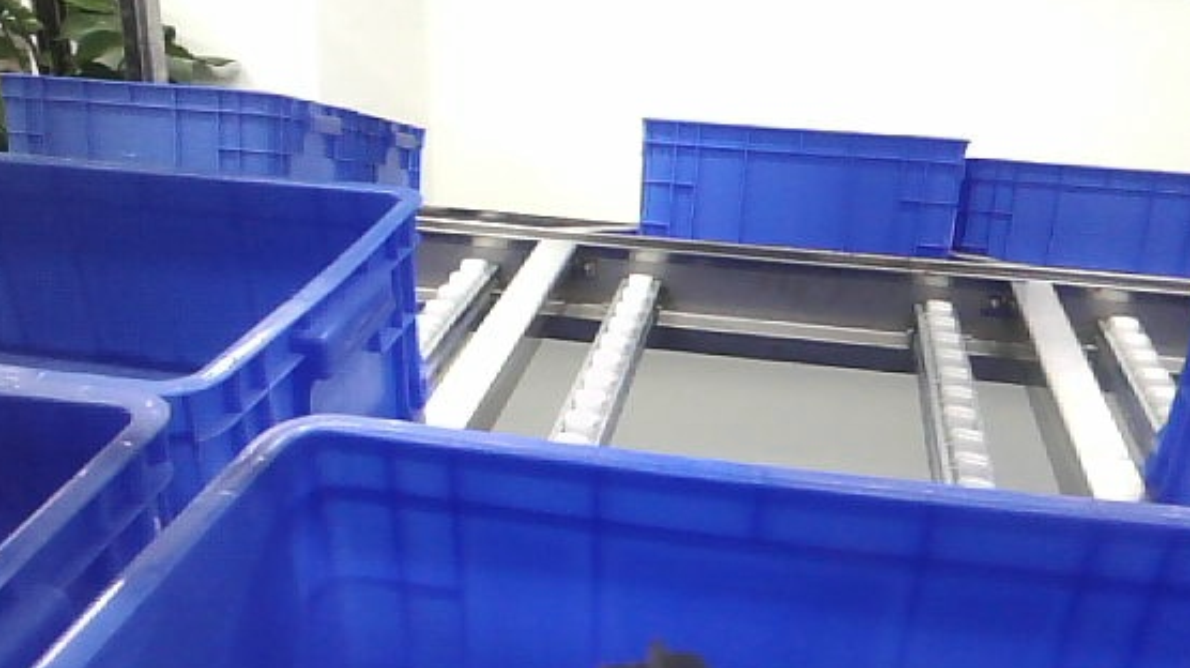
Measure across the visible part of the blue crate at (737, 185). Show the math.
Physical size: about 42.5 cm
Edge pixels: (643, 178), (957, 199)
Apparent size = sqrt((957 - 643)^2 + (199 - 178)^2) = 315 px
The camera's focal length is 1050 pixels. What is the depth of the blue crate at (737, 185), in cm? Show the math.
Distance from the camera = focal length * physical size / apparent size = 1050 * 42.5 / 315 = 141.7 cm
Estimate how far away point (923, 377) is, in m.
0.950
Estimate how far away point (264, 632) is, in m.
0.451
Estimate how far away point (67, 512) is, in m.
0.403
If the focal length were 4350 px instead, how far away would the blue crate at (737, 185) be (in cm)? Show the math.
Distance from the camera = focal length * physical size / apparent size = 4350 * 42.5 / 315 = 586.9 cm
